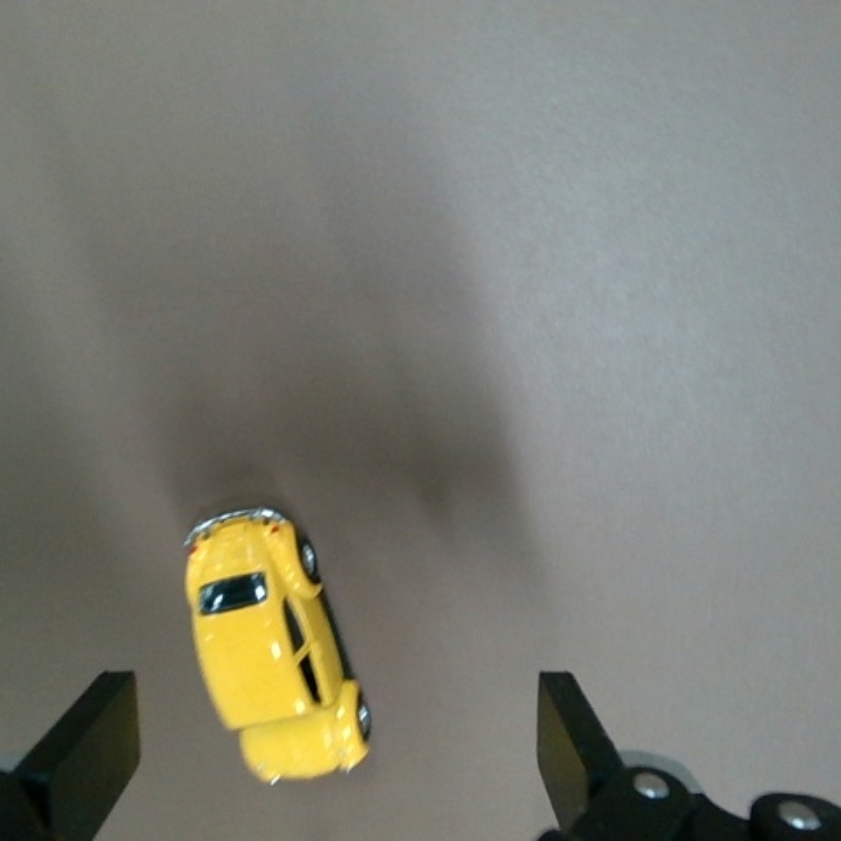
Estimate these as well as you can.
<question>Lateral offset direction of the car relative to the TCP: left or right?</question>
<answer>Left.</answer>
<question>how far away is the car from the camera in this shot
Measure in millimeters.</question>
<answer>About 234 millimeters.</answer>
